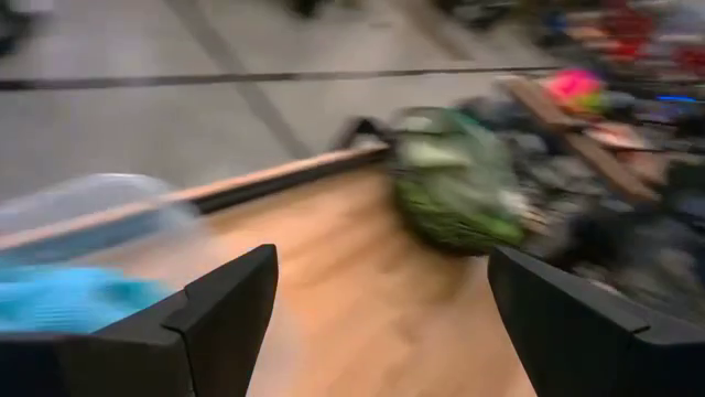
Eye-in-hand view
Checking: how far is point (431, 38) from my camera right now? Point (431, 38) sits about 4.5 metres away.
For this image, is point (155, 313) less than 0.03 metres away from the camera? No
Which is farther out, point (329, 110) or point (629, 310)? Point (329, 110) is farther.
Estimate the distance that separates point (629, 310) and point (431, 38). 5.0 metres or so.
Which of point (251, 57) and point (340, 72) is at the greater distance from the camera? point (340, 72)
